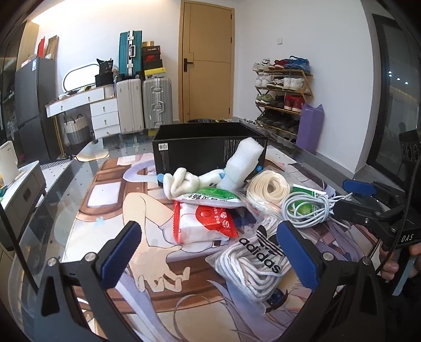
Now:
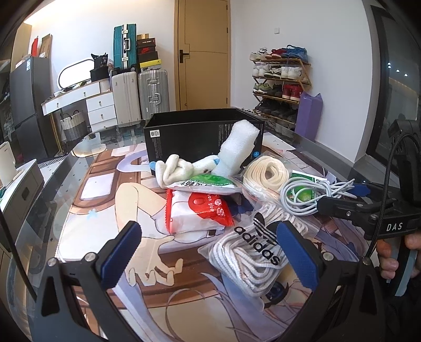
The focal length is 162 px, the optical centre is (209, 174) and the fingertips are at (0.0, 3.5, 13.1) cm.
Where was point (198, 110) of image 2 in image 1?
[204, 124]
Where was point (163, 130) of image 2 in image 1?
[171, 143]
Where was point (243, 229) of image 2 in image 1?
[247, 241]
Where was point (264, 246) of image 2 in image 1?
[266, 256]
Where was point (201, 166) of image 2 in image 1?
[207, 180]
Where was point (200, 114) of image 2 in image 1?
[206, 128]
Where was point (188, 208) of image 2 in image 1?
[196, 220]
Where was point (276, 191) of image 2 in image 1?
[278, 204]
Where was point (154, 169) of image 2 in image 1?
[162, 181]
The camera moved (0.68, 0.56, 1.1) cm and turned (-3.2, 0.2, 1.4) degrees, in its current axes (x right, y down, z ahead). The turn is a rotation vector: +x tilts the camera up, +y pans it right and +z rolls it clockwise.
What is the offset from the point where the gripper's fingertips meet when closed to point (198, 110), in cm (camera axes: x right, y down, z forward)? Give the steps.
In image 1: (204, 124)
Lens distortion: small
Without the rotation = (204, 124) rotated by (3.2, -0.2, -1.4) degrees = (202, 114)
Shift in x = 202 - 198 = 4 px, too small to triangulate
Depth by eye ~ 30.8 cm
Right of the camera ~ -2.3 cm
Down from the camera ~ -12.9 cm
Offset = (right, down, depth) - fingertips = (-2.3, -12.9, 30.8) - (0.0, 3.5, 13.1) = (-2.3, -16.4, 17.7) cm
If I closed now, would that point be between the fingertips? no
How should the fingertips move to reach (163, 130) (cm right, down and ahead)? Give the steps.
In image 1: (171, 143)
Lens distortion: small
Without the rotation = (171, 143) rotated by (3.2, -0.2, -1.4) degrees = (169, 134)
Shift in x = 169 - 163 = 6 px, too small to triangulate
Depth by eye ~ 20.3 cm
Right of the camera ~ -6.1 cm
Down from the camera ~ -5.9 cm
Offset = (right, down, depth) - fingertips = (-6.1, -5.9, 20.3) - (0.0, 3.5, 13.1) = (-6.1, -9.4, 7.2) cm
If I closed now, would that point be between the fingertips? no
